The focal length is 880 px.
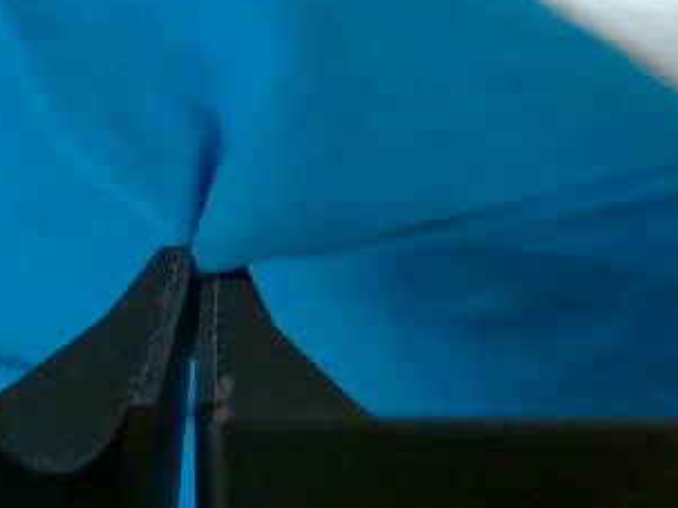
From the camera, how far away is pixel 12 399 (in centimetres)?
8.3

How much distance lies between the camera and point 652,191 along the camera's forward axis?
180mm

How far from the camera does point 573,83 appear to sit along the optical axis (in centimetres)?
18.0

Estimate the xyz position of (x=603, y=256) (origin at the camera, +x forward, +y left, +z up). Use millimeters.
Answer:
(189, -54, 0)

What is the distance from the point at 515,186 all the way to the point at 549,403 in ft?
0.165

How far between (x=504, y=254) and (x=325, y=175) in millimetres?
42

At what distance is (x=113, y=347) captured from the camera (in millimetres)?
98

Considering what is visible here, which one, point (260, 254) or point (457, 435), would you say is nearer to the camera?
point (457, 435)

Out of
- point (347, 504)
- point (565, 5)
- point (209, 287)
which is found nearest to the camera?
point (347, 504)

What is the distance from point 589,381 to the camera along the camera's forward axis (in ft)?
0.654

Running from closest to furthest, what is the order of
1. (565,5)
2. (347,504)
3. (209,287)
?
(347,504)
(209,287)
(565,5)

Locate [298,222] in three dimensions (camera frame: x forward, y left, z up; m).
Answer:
(0.196, 0.009, 0.007)

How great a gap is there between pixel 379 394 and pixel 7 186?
116 millimetres

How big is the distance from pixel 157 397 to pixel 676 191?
0.416 feet

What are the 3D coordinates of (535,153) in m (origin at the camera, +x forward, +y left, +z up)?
(0.185, -0.040, 0.021)

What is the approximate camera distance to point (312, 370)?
0.316 feet

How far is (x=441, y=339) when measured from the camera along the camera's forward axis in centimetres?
20.3

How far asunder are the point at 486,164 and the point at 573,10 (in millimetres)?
36

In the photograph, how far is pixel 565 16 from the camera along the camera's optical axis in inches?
7.06

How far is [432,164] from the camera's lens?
0.189 meters

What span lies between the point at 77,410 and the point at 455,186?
12.3cm

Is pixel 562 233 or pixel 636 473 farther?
pixel 562 233

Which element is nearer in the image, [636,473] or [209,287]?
[636,473]
